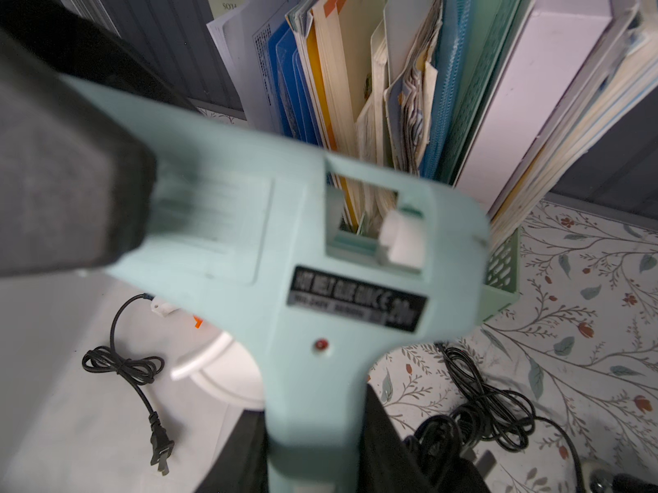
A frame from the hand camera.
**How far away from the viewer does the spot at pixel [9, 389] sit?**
approximately 29.8 cm

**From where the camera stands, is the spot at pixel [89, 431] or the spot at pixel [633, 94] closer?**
the spot at pixel [633, 94]

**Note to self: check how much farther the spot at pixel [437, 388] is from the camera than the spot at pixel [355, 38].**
approximately 8.0 cm

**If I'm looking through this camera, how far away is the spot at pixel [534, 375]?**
approximately 32.3 cm

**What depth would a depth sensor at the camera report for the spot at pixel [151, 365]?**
approximately 33.1 cm

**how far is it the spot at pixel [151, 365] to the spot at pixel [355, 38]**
approximately 39.9 cm

